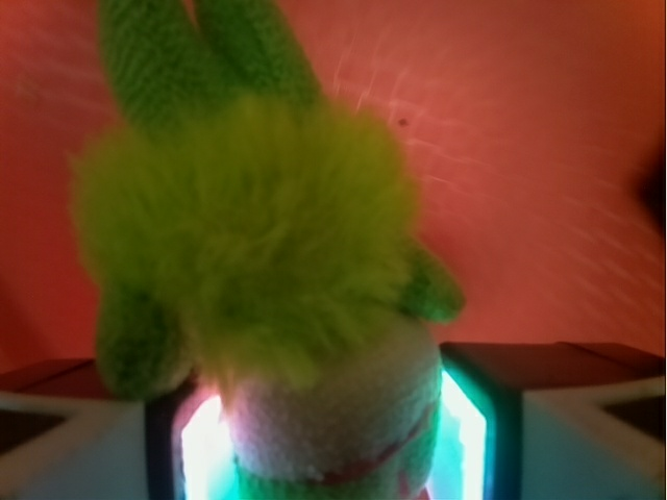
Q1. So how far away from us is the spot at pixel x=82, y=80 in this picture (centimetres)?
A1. 9.9 centimeters

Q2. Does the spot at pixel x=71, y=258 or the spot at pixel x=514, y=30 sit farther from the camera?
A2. The spot at pixel x=71, y=258

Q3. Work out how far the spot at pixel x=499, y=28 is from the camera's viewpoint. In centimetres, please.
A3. 9.1 centimeters

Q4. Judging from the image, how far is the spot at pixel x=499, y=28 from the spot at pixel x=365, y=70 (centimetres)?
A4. 4.0 centimeters

